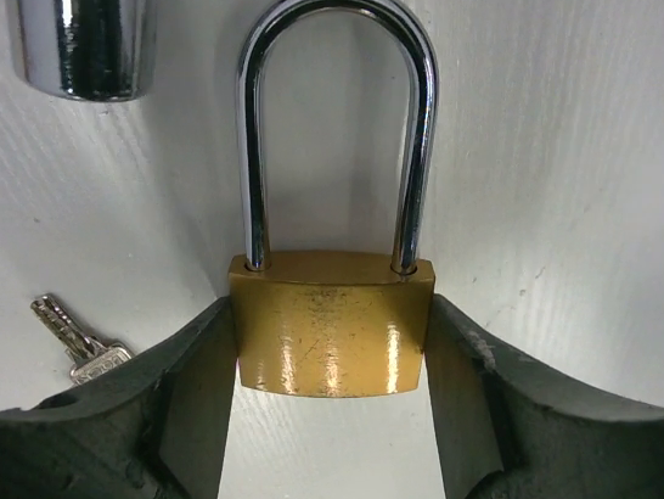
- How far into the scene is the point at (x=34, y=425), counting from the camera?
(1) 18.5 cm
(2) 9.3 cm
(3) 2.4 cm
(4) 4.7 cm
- 4
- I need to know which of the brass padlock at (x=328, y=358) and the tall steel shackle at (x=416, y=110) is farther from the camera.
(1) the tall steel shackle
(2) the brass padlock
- 2
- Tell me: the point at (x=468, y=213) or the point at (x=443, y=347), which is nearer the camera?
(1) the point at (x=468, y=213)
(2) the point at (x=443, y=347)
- 2
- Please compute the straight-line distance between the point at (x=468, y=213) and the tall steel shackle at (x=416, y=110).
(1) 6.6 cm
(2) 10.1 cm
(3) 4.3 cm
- 3
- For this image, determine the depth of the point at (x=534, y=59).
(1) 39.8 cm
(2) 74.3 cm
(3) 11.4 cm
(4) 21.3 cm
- 3
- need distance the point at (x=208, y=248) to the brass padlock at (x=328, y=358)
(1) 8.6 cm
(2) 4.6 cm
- 2
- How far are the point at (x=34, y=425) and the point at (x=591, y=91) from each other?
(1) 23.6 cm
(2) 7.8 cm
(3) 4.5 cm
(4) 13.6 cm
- 4
